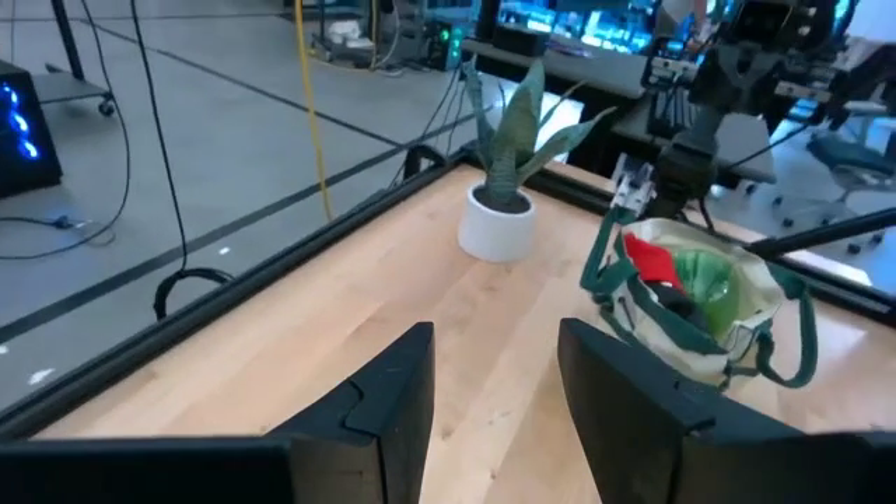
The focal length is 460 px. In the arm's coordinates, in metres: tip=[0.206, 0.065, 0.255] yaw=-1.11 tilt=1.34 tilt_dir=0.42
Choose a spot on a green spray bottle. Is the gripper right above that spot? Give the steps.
Green spray bottle: pixel (707, 286)
Spot straight below the gripper: below the picture
Offset right in the picture ≈ 0.274 m
Offset up in the picture ≈ 0.276 m
Picture right, in the arm's axes = (cos(yaw), sin(yaw)) = (cos(-1.11), sin(-1.11)) = (0.445, -0.896)
Picture up, in the arm's axes = (-sin(yaw), cos(yaw)) = (0.896, 0.445)
Move = offset right × picture right + offset up × picture up = 0.274 × (0.445, -0.896) + 0.276 × (0.896, 0.445) = (0.369, -0.123) m
Goal = tip + move = (0.206, 0.065) + (0.369, -0.123) = (0.575, -0.058) m
Distance to move = √(0.369² + (-0.123)²) = 0.389 m
Lined up (within 0.02 m)? 0.389 ≥ 0.02, so no
